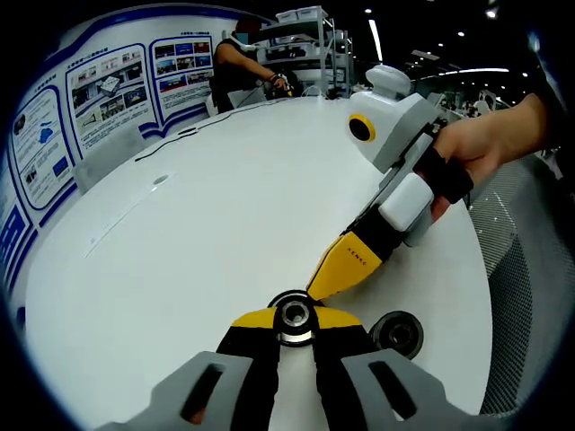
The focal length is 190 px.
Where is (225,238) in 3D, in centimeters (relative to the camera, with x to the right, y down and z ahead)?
(-7.6, 2.1, 20.7)

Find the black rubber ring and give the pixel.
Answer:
[296,297]

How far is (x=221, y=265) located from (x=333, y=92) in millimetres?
1597

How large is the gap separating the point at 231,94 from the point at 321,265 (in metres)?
1.490

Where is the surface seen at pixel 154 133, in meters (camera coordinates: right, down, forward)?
(-1.549, -0.972, 1.541)

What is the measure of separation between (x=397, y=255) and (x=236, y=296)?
161mm

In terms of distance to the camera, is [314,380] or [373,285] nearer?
[314,380]

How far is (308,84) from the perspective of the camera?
2.204 meters

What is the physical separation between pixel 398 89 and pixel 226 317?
23.6cm

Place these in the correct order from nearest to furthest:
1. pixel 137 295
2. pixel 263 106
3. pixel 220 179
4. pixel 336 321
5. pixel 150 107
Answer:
pixel 336 321 → pixel 137 295 → pixel 220 179 → pixel 263 106 → pixel 150 107

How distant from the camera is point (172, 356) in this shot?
104 millimetres

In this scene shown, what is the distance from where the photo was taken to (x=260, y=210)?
9.48 inches

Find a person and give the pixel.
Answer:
(241, 63)

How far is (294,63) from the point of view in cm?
188.1

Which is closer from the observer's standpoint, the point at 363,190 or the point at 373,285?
the point at 373,285

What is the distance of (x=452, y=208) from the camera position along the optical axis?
0.218 m

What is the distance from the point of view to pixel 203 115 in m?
2.078

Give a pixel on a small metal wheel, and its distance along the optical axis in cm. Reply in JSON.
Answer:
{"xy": [295, 315], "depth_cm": 13.2}

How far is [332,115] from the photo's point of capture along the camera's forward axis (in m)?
0.684

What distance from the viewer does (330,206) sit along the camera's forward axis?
0.775 ft
